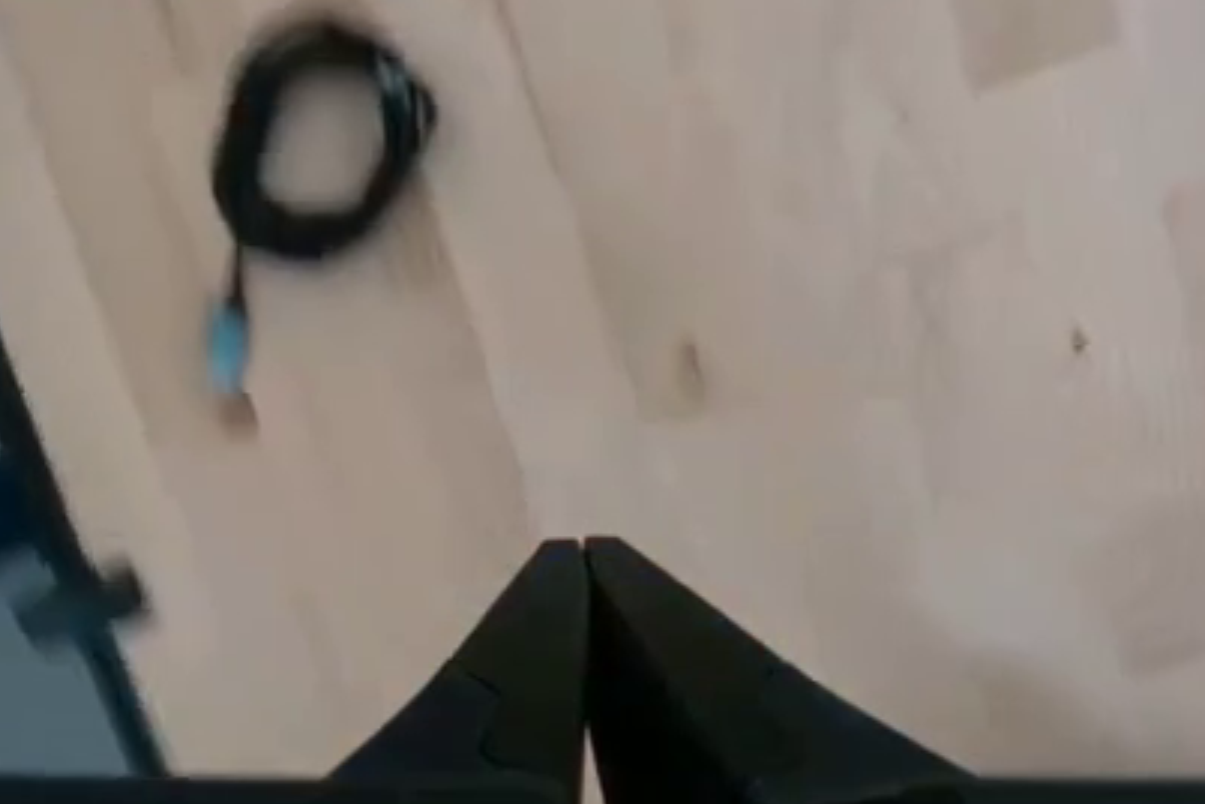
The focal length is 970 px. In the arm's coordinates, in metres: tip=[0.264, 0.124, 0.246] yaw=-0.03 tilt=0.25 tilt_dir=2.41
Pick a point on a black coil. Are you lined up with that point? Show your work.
Black coil: at (313, 139)
Where the gripper would land: (640, 323)
Offset right in the picture: about -0.122 m
Offset up in the picture: about 0.065 m
Picture right, in the arm's axes = (cos(yaw), sin(yaw)) = (cos(-0.03), sin(-0.03)) = (1.000, -0.030)
Picture up, in the arm's axes = (-sin(yaw), cos(yaw)) = (0.030, 1.000)
Move = offset right * picture right + offset up * picture up = -0.122 * (1.000, -0.030) + 0.065 * (0.030, 1.000) = (-0.120, 0.069) m
Goal = tip + move = (0.264, 0.124) + (-0.120, 0.069) = (0.144, 0.193) m
Distance to move = sqrt((-0.120)^2 + 0.069^2) = 0.138 m
Lined up (within 0.02 m)? 0.138 >= 0.02, so no
